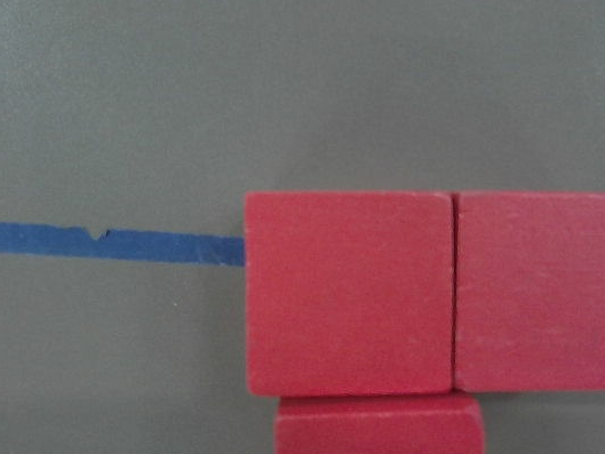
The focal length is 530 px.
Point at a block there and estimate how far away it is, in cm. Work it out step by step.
Pixel: (557, 269)
Endpoints: (556, 389), (557, 193)
Size in pixels = sqrt((557 - 556)^2 + (389 - 193)^2) = 196 px
True size ≈ 4.9 cm
Distance from the camera = focal length * true size / size in pixels = 530 * 4.9 / 196 = 13.2 cm
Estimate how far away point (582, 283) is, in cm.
13.3
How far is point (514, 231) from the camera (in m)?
0.13
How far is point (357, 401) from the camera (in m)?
0.13
